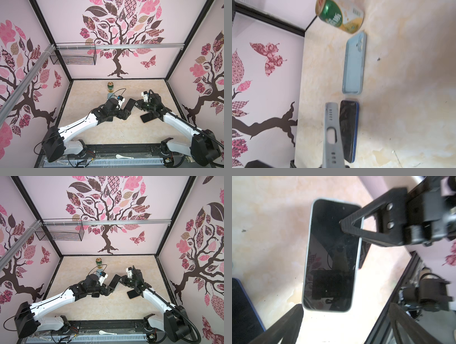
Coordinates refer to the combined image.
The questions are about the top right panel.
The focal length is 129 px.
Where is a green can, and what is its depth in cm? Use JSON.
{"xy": [340, 12], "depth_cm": 29.8}
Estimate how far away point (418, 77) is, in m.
0.21
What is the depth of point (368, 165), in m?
0.28
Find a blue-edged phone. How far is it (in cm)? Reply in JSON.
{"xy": [349, 129], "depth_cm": 33.3}
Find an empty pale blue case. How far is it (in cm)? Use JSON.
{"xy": [354, 64], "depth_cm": 35.2}
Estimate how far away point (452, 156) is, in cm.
16.9
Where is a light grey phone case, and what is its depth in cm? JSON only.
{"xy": [332, 141], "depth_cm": 7.9}
